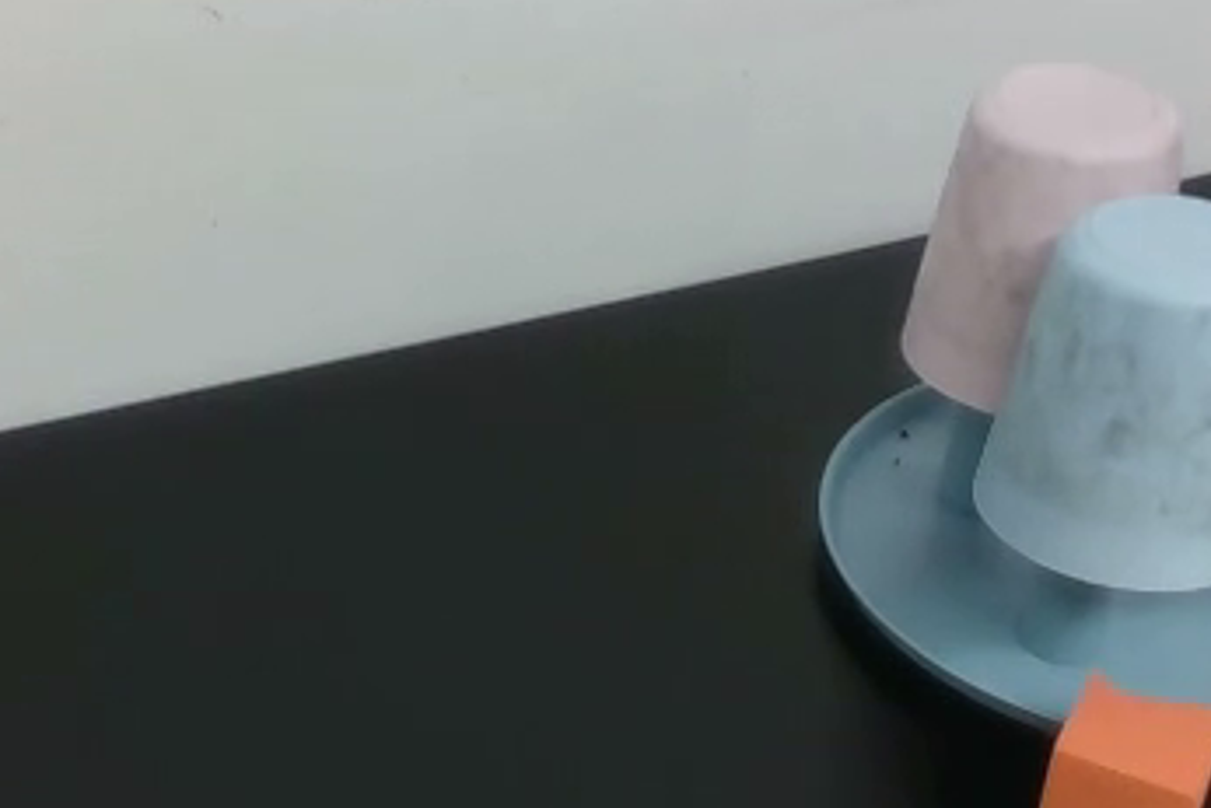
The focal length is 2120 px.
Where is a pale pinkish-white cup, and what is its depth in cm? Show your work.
Position in the image: (1062, 141)
Edges: (904, 356), (1127, 82)
Size in pixels = √((1127 - 904)² + (356 - 82)²) = 353 px
Actual size ≈ 10.0 cm
Depth = focal length · actual size / size in pixels = 2120 · 10.0 / 353 = 60.1 cm
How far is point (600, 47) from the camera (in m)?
0.731
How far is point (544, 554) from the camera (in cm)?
64.9
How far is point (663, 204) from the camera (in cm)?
77.9
